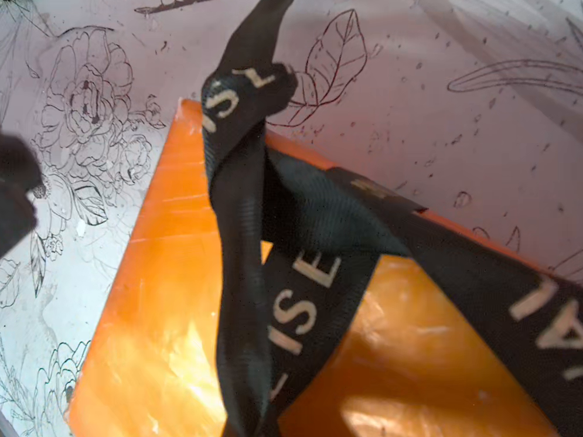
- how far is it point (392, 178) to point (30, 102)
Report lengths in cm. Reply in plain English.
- The vector from point (392, 178) to point (30, 102) has a length of 31.0cm.
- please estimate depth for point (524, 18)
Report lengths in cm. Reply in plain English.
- Relative to the camera, point (524, 18) sits at a depth of 15.6cm.
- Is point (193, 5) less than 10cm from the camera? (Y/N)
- N
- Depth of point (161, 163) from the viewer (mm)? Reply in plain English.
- Looking through the camera, point (161, 163) is about 131mm away.
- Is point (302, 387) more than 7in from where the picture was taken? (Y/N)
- N
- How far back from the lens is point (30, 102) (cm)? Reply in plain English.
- The depth of point (30, 102) is 31.3cm.
